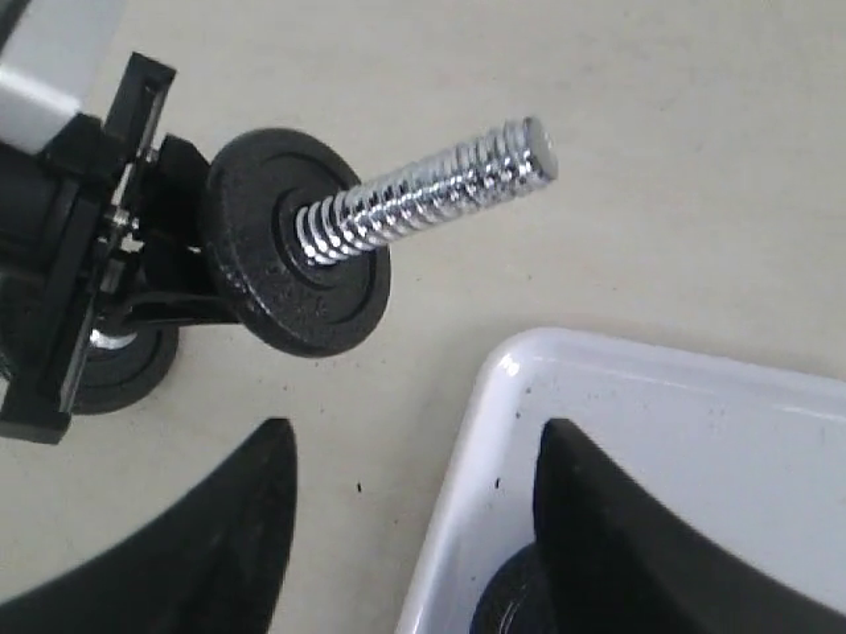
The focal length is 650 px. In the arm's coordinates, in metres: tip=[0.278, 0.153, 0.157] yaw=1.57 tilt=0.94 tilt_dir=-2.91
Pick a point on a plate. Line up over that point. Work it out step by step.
Plate: at (508, 600)
Where the gripper would land: (530, 577)
Error right in the image: about -0.008 m
Error up in the image: about -0.007 m
Image right, in the arm's axes = (cos(yaw), sin(yaw)) = (cos(1.57), sin(1.57)) = (0.001, 1.000)
Image up, in the arm's axes = (-sin(yaw), cos(yaw)) = (-1.000, 0.001)
Move = error right * image right + error up * image up = -0.008 * (0.001, 1.000) + (-0.007) * (-1.000, 0.001) = (0.007, -0.008) m
Target = tip + move = (0.278, 0.153) + (0.007, -0.008) = (0.285, 0.145) m
Length of the move = sqrt(0.007^2 + (-0.008)^2) = 0.011 m
Already lined up (within 0.02 m)? 0.011 < 0.02, so yes
